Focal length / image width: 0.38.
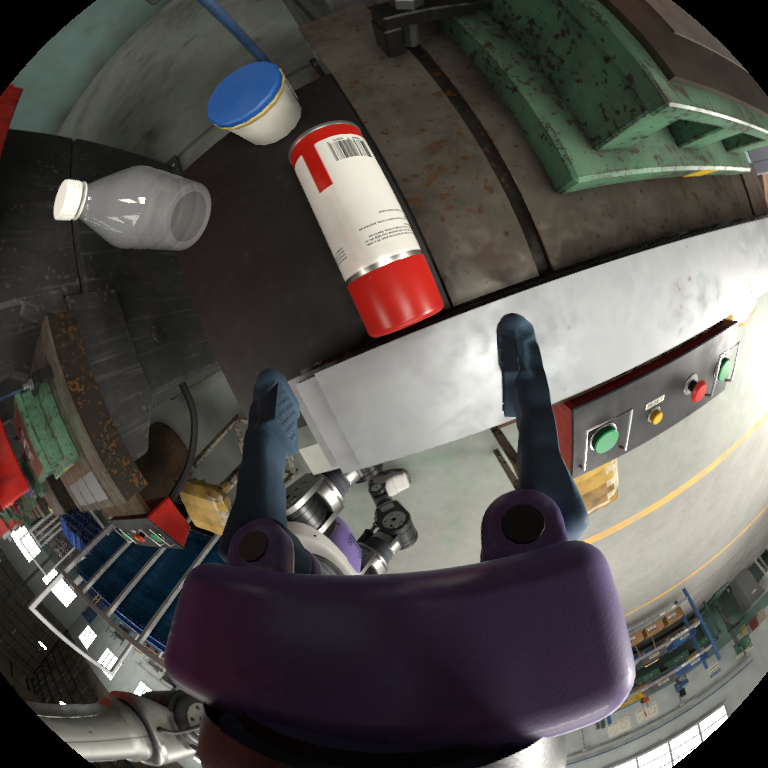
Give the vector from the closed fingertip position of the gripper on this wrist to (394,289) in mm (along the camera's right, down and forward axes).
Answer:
(4, -55, 53)

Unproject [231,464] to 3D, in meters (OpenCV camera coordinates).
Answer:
(-0.882, 0.465, 1.469)

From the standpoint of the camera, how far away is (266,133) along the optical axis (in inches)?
7.42

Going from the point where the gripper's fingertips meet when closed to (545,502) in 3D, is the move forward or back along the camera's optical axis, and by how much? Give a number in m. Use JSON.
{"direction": "back", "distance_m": 0.084}

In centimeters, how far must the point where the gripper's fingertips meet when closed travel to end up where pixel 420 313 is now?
7.4

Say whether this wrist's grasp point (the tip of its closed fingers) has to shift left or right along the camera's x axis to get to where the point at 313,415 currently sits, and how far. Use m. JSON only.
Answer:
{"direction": "left", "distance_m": 0.068}

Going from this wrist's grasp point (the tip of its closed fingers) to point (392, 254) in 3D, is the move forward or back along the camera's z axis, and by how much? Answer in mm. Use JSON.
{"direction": "forward", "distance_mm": 47}

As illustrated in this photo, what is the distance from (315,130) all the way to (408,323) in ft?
0.56

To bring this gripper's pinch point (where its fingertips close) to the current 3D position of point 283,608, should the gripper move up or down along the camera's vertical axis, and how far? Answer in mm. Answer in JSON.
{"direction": "down", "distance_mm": 47}

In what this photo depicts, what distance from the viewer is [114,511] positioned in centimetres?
68.6

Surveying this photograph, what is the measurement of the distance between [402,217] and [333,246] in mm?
55

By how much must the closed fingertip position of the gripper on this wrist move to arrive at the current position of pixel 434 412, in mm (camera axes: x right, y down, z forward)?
(40, 33, 105)

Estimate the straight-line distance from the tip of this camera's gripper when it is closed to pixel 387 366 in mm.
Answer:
98

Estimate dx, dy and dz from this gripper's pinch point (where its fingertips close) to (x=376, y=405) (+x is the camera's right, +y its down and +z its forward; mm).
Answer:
(-9, 27, 110)

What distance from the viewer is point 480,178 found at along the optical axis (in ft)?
0.68

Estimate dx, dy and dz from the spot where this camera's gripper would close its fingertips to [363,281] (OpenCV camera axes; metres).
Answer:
(-0.017, -0.062, 0.056)

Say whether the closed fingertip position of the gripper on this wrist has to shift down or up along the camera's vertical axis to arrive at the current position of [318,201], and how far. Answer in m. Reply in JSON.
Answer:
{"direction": "up", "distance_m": 0.126}

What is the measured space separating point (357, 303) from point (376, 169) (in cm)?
10.7

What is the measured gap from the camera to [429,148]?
202mm

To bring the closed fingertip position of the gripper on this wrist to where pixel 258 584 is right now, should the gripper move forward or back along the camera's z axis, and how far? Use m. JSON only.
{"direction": "back", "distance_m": 0.094}
